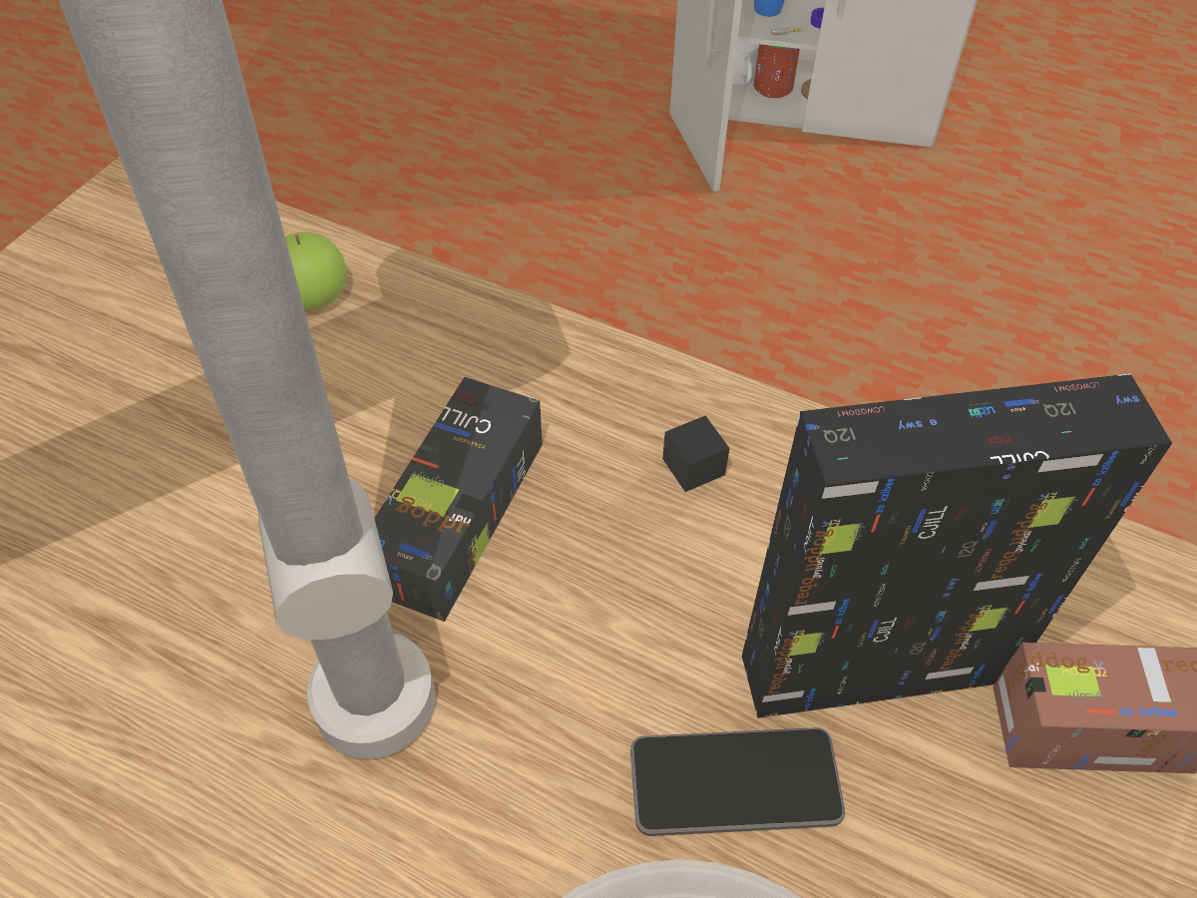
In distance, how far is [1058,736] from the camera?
0.72 m

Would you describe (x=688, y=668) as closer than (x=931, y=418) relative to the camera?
No

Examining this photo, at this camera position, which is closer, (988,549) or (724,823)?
(988,549)

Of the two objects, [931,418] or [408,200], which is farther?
[408,200]

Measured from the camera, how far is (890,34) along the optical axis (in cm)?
220.0

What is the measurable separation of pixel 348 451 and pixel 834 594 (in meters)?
0.45

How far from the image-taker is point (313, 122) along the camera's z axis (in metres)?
2.42

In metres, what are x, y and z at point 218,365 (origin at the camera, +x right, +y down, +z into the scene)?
(-0.163, -0.036, 0.471)

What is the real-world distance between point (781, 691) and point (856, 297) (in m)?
1.47

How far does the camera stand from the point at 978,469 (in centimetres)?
57.1

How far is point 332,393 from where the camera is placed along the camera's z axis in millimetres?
968

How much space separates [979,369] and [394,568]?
147.9 centimetres

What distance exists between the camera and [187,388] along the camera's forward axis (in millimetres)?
971

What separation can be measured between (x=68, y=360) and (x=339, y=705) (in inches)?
18.15

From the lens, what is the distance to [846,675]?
2.461ft

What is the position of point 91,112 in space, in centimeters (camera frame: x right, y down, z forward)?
(-112.5, -74.7, 244.1)

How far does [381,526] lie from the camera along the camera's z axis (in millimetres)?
812
